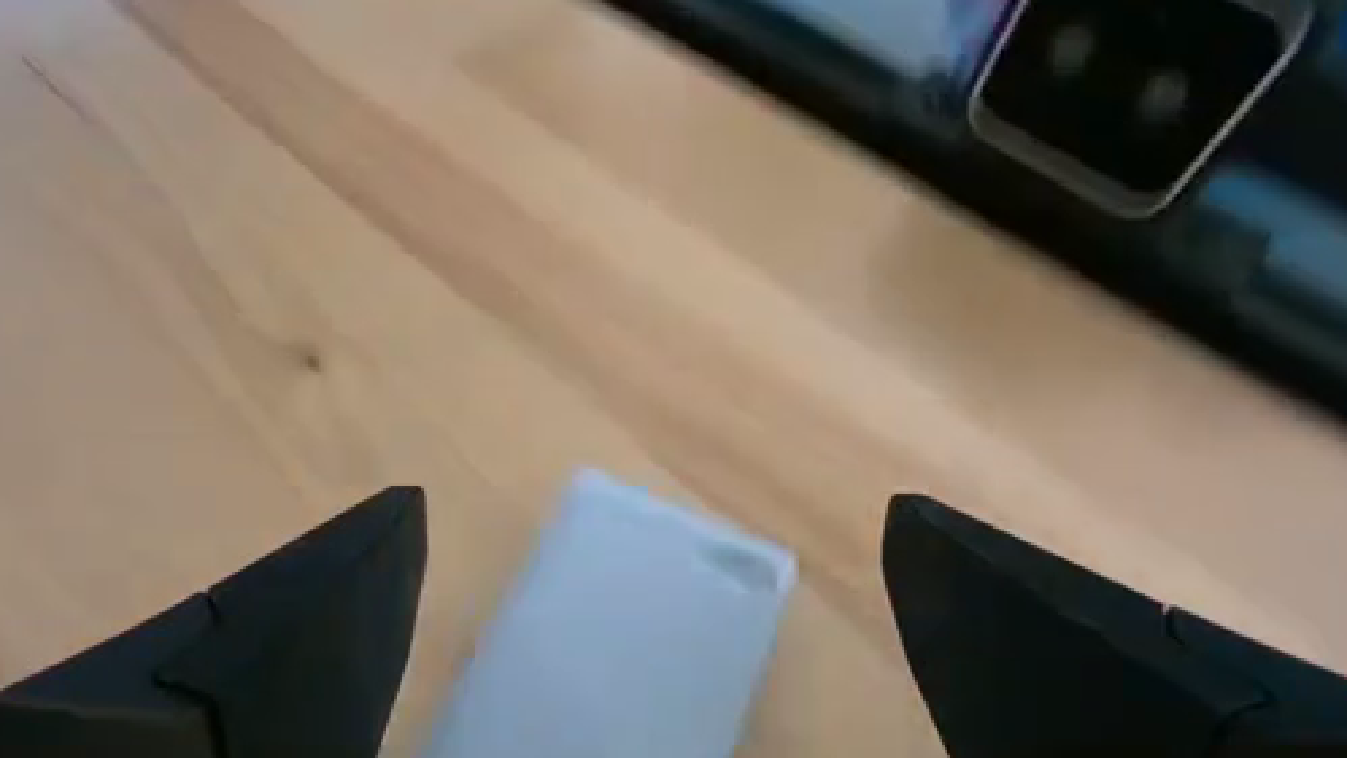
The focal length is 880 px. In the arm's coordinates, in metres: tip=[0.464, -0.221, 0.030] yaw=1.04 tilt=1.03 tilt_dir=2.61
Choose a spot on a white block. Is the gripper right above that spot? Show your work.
White block: pixel (589, 675)
Spot straight below the gripper: (643, 571)
Offset right in the image ≈ -0.008 m
Offset up in the image ≈ -0.014 m
Image right, in the arm's axes = (cos(yaw), sin(yaw)) = (cos(1.04), sin(1.04)) = (0.506, 0.862)
Image up, in the arm's axes = (-sin(yaw), cos(yaw)) = (-0.862, 0.506)
Move = offset right × image right + offset up × image up = -0.008 × (0.506, 0.862) + (-0.014) × (-0.862, 0.506) = (0.008, -0.014) m
Target = tip + move = (0.464, -0.221) + (0.008, -0.014) = (0.472, -0.235) m
Distance to move = √(0.008² + (-0.014)²) = 0.016 m
Lined up (within 0.02 m)? 0.016 < 0.02, so yes
